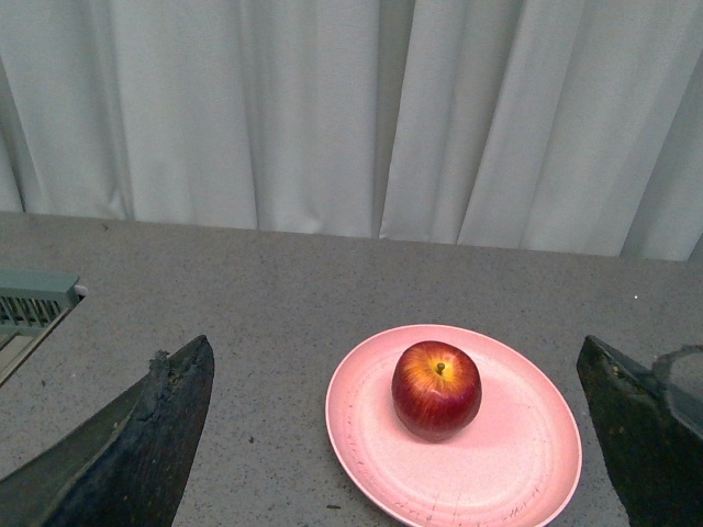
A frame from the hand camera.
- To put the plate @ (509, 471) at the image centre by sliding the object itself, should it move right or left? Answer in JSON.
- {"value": "left"}
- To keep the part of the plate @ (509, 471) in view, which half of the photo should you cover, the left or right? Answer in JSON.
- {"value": "left"}
